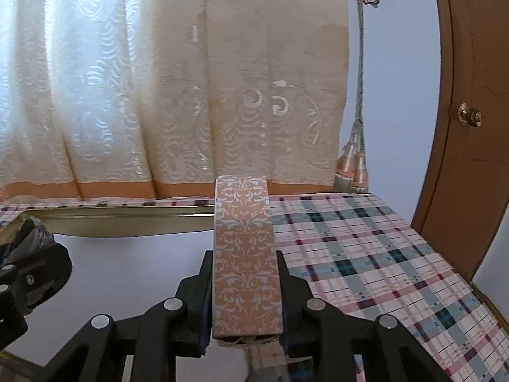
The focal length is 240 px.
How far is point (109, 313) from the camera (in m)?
0.173
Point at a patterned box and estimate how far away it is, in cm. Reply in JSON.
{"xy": [246, 282], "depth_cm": 8.4}
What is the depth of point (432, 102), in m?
0.414
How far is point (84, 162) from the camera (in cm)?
33.8
